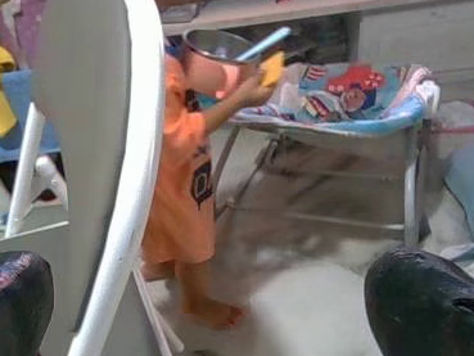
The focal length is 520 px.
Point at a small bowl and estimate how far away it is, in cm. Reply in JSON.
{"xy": [216, 75], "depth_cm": 80.9}
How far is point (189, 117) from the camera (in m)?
0.78
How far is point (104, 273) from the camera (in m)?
0.33
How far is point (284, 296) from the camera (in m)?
1.10
